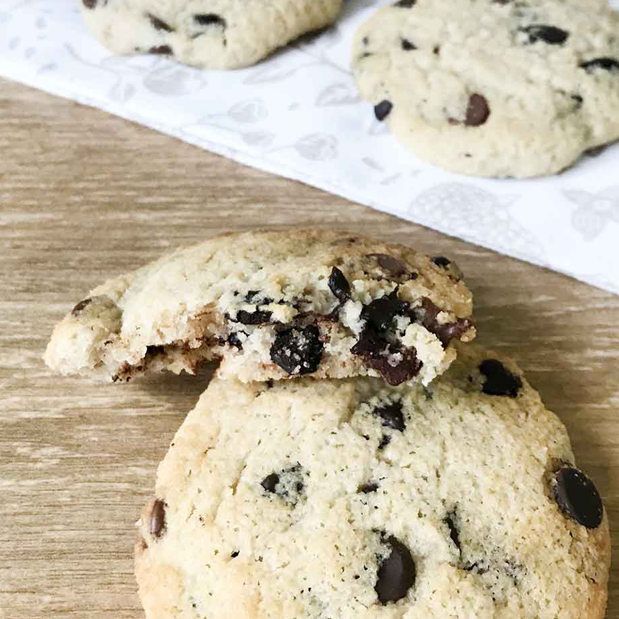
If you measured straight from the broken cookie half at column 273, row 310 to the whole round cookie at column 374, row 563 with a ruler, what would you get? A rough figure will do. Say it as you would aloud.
Five centimetres
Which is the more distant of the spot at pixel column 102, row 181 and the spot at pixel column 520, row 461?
The spot at pixel column 102, row 181
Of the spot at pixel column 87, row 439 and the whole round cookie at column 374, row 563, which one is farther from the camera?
The spot at pixel column 87, row 439
